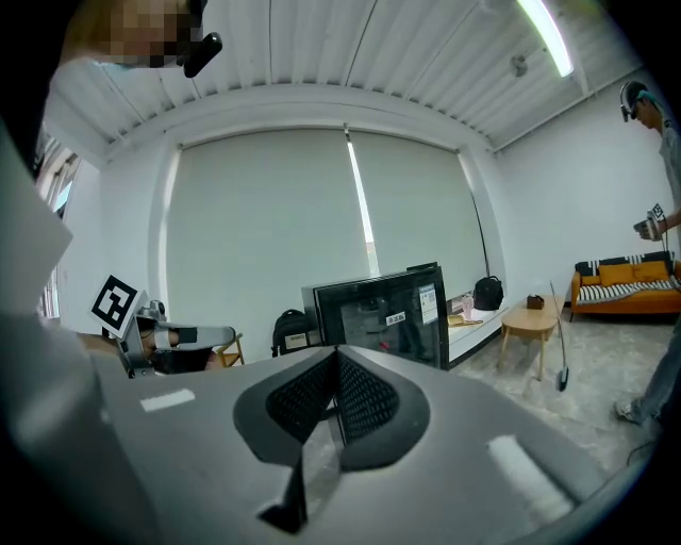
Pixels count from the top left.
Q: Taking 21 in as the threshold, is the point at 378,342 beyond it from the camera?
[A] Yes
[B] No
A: B
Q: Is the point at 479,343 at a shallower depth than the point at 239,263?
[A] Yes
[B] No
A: B
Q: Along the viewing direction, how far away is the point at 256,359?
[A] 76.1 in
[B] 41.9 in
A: B
